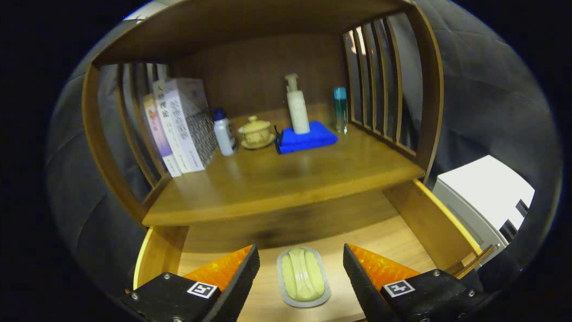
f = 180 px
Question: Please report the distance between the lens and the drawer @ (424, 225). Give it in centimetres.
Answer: The camera is 21.8 centimetres from the drawer @ (424, 225).

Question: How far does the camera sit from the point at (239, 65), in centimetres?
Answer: Estimated at 42.2 centimetres.

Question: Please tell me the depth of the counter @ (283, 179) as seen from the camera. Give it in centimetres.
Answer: Estimated at 29.8 centimetres.

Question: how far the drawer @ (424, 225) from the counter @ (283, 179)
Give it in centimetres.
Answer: Around 27.4 centimetres.

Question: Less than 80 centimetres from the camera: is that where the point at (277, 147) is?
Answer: Yes

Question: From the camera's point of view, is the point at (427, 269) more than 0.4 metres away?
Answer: No

